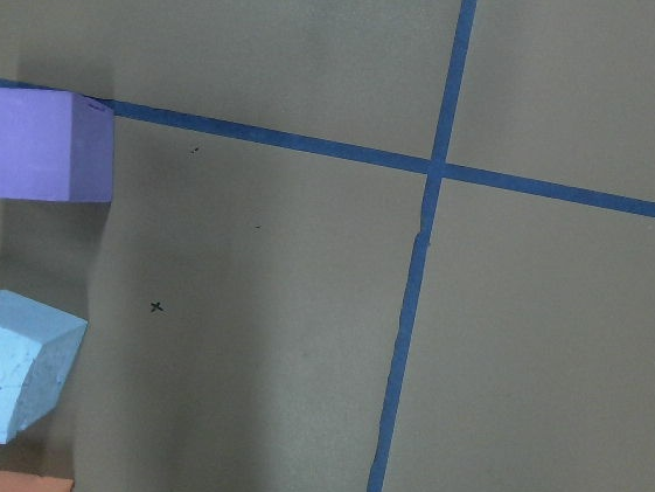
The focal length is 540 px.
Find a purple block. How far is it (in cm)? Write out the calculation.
Position in the image: (43, 143)
Opposite edges: (40, 199), (43, 90)
Size in pixels = sqrt((43 - 40)^2 + (199 - 90)^2) = 109 px
Physical size ≈ 5.9 cm
Depth = focal length * physical size / size in pixels = 540 * 5.9 / 109 = 29.2 cm
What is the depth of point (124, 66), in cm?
35.4
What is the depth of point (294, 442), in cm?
37.2
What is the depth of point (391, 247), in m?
0.369
